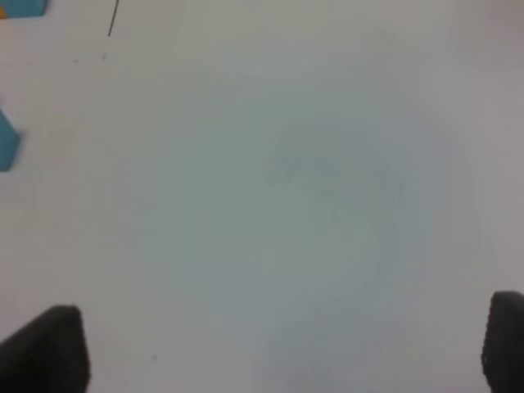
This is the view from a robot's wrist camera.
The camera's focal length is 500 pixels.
Q1. Project the fingertip-to-blue block @ x=10, y=138 vector onto the approach axis: how long is it (cm)? Round it.
A1. 34

Q2. is the blue block @ x=10, y=138 on the gripper's right side
A2. No

